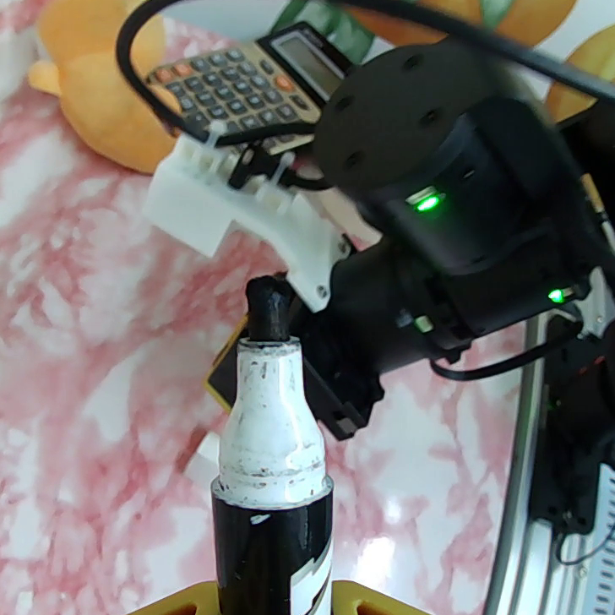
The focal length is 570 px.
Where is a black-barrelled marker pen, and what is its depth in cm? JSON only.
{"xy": [274, 488], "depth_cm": 6.3}
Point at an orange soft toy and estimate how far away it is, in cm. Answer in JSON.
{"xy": [78, 25], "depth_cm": 39.2}
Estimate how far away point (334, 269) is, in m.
0.249
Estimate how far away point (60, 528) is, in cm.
29.7
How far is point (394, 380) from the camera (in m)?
0.407
